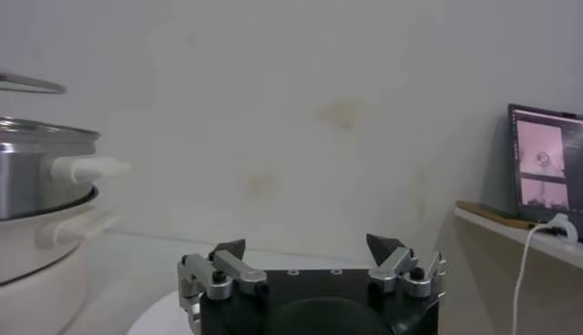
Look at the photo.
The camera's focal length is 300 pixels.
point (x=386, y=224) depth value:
58.3cm
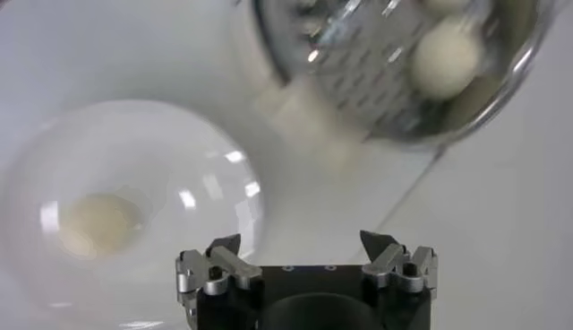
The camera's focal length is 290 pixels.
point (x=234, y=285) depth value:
14.5cm
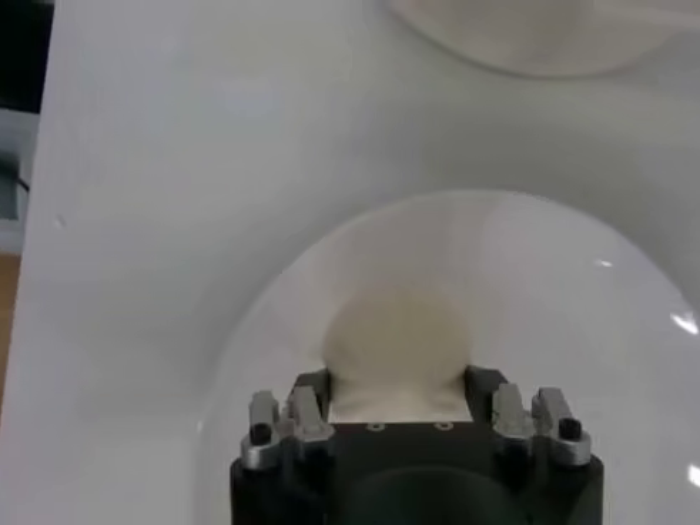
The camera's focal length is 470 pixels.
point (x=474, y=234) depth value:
21.9cm
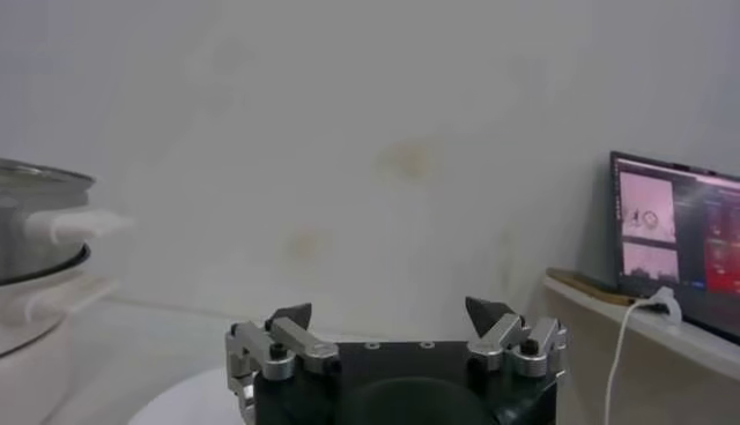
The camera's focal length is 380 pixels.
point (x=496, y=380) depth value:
13.7cm
